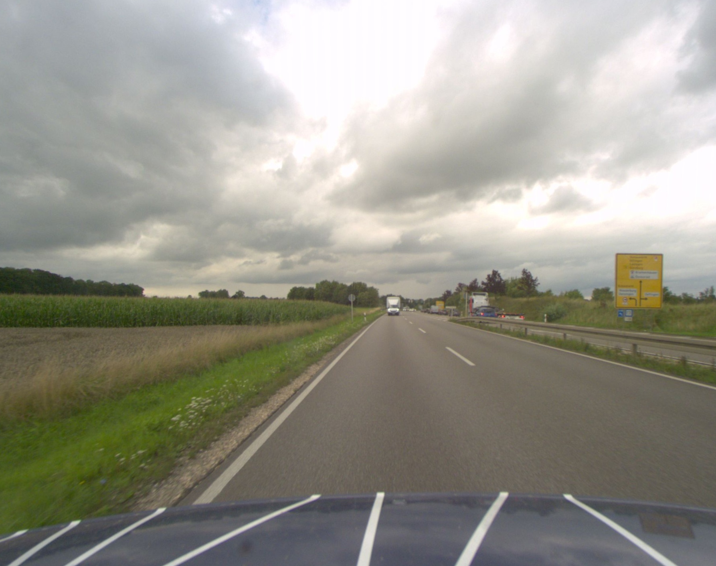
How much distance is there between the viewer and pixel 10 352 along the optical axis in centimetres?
1189

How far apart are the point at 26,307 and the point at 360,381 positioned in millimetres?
28431

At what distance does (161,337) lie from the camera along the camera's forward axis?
16.3 metres

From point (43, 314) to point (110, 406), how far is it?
948 inches

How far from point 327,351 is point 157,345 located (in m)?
5.96

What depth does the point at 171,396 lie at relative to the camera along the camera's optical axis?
7969 mm

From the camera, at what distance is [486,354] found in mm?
11931

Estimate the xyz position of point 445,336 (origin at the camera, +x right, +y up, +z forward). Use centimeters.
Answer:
(472, -283, 1880)

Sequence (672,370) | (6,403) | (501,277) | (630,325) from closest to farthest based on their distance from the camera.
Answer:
1. (6,403)
2. (672,370)
3. (630,325)
4. (501,277)

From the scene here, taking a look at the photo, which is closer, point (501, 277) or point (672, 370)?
point (672, 370)

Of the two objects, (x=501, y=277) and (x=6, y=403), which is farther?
(x=501, y=277)

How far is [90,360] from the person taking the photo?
9.89m

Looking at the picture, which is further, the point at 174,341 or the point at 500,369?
the point at 174,341

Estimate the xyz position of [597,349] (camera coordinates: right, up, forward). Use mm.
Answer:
(9021, -2472, 12962)

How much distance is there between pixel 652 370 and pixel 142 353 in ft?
47.0

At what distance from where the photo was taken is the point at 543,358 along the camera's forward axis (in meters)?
10.7

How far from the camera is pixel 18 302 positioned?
27.2m

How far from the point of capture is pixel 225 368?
1108 cm

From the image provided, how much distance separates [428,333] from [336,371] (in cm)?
1228

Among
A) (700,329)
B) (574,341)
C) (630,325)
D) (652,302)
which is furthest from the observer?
(630,325)

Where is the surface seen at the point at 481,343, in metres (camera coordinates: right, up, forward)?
(5.32, -2.59, 15.06)

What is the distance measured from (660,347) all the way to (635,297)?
77.3 ft

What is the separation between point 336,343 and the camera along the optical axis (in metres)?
16.0
